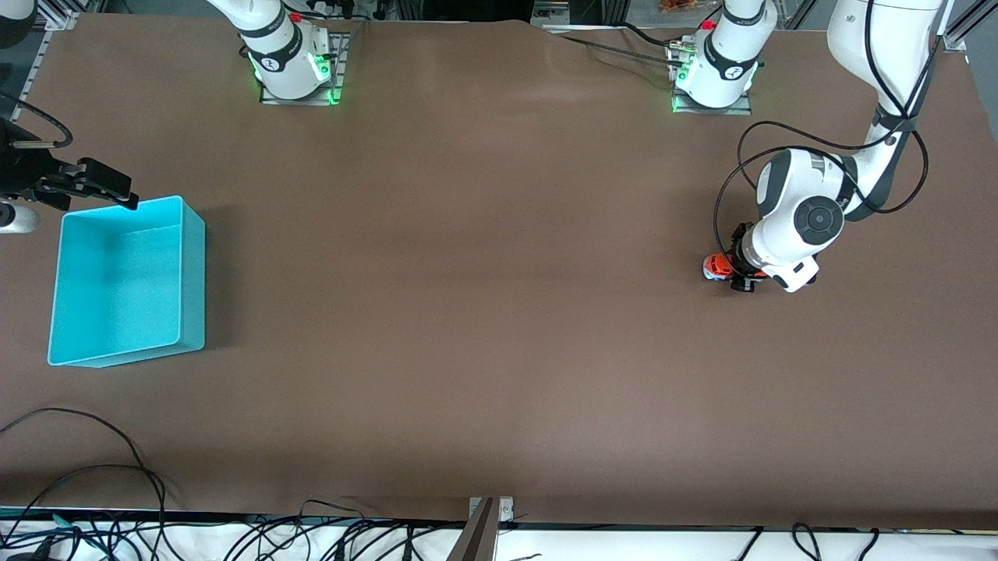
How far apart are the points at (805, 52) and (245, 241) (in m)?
1.450
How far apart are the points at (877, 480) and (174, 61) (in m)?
1.845
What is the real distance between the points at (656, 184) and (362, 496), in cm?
91.6
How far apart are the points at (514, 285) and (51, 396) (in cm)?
97.2
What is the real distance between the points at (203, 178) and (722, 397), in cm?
124.7
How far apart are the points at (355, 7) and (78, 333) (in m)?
1.738
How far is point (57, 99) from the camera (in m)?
1.268
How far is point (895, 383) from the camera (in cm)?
104.0
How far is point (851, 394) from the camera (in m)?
1.031
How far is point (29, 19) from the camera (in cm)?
45.0
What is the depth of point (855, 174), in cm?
75.6
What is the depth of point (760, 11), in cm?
99.4
